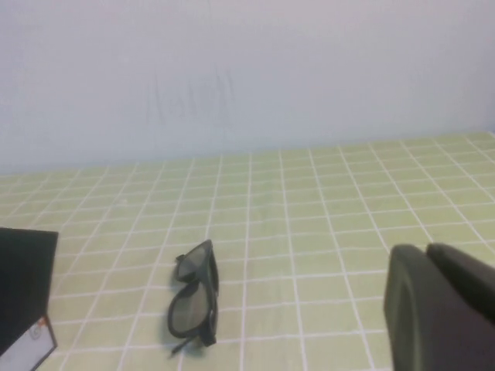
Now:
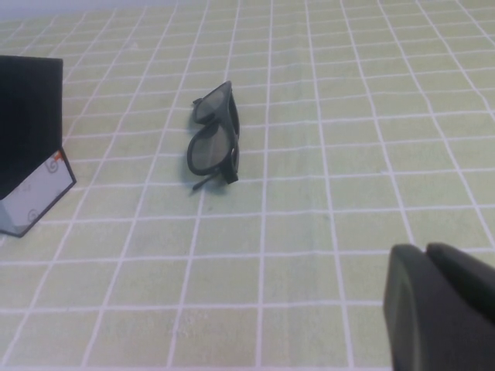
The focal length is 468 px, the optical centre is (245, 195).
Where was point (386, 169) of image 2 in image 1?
[357, 327]
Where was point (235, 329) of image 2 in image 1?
out of view
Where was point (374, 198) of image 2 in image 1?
[347, 359]
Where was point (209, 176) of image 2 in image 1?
[188, 338]
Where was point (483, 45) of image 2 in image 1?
[440, 201]
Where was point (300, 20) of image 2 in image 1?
[275, 176]
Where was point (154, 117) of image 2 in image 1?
[138, 273]
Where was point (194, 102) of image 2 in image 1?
[177, 258]
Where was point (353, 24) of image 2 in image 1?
[323, 180]
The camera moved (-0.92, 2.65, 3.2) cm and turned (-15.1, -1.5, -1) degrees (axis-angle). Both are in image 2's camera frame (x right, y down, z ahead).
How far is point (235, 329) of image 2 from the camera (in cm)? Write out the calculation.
Same point in image 1: out of view, so can't triangulate
Depth ≈ 27.3 cm
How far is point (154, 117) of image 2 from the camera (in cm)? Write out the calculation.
Same point in image 1: (138, 273)
Lens distortion: small
Without the rotation = (138, 273) rotated by (15.1, 1.5, 1) degrees = (151, 147)
Disparity in y = 147 - 117 = 30 px
Pixels from centre = 147 - 195 = -48 px
Depth = (focal length · move down - pixels from centre · move ahead) / disparity = (468 · 2.65 - (-48) · 3.2) / 30 = (1240.2 - (-153.6)) / 30 = 1393.8 / 30 = 46.5 cm
